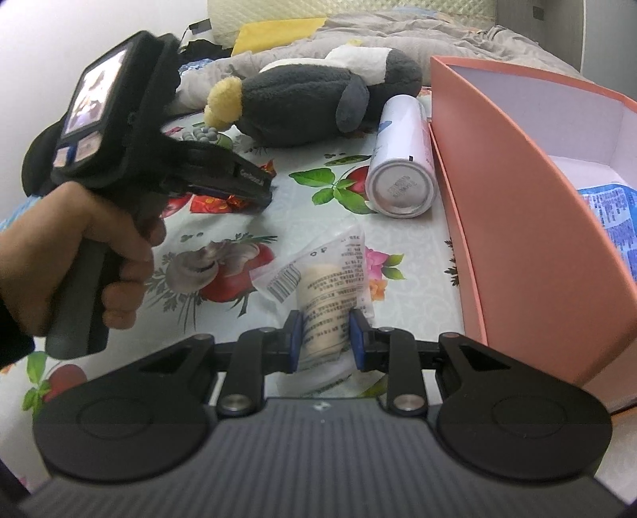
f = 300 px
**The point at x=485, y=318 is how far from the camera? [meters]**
0.128 m

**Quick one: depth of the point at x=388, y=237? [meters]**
0.235 m

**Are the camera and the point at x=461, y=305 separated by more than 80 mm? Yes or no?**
yes

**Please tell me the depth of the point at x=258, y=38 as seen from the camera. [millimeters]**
1353 mm

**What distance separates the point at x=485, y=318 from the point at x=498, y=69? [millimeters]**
298 mm

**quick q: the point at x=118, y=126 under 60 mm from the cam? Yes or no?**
no

